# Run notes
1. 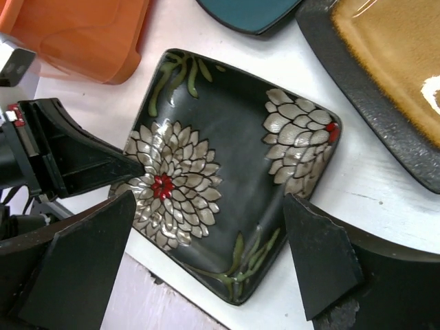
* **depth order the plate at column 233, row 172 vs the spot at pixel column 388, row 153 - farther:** the plate at column 233, row 172
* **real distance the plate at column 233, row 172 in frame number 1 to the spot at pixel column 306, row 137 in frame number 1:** 7.7 centimeters
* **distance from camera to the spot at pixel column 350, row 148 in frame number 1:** 21.8 centimeters
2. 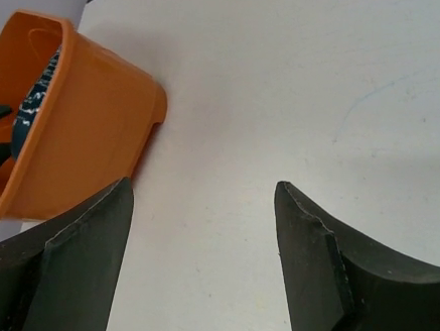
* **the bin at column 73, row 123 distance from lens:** 46.4 centimeters
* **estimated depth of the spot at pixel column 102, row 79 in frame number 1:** 38.8 centimeters
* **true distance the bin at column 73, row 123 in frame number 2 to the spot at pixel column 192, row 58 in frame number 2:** 19.1 centimeters
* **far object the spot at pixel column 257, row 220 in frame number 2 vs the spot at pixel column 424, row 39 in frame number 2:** the spot at pixel column 257, row 220 in frame number 2
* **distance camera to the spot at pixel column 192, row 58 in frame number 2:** 55.4 centimeters
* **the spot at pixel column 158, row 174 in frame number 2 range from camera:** 54.0 centimeters
